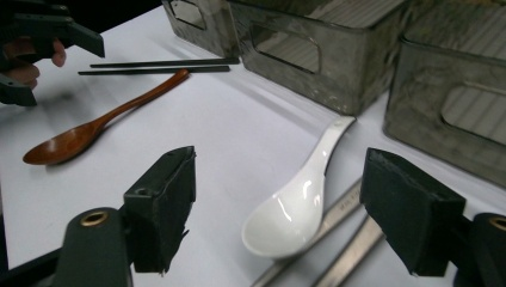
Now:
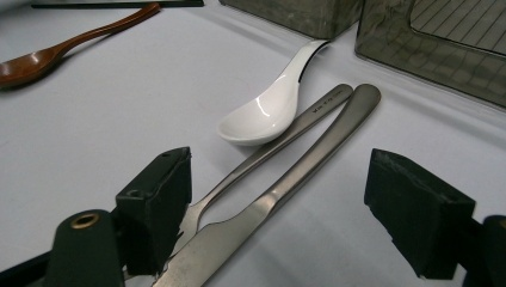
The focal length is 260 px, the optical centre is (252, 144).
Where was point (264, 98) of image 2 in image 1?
[289, 189]
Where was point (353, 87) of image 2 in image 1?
hidden
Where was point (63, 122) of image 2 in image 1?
[100, 204]
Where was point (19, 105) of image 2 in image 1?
[63, 182]
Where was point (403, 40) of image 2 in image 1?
[436, 130]
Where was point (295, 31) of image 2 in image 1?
[320, 103]
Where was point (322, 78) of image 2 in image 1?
[349, 163]
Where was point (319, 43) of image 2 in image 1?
[345, 124]
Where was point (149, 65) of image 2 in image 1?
[178, 140]
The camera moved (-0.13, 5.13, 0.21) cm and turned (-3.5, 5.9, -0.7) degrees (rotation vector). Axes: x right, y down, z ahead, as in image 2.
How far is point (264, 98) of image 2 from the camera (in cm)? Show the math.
Same point in image 1: (289, 189)
Lens distortion: small
Corrected for the turn = (289, 189) rotated by (3.5, -5.9, 0.7) degrees = (261, 173)
Disparity in y = 173 - 98 = 75 px
Pixels from centre = 173 - 144 = 29 px
Depth = (focal length * move down - pixels from centre * move ahead) / disparity = (260 * 5.13 - 29 * 0.21) / 75 = (1333.8 - 6.09) / 75 = 1327.71 / 75 = 17.7 cm
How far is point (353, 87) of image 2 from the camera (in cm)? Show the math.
Same point in image 1: hidden, so can't triangulate
Depth ≈ 18.2 cm
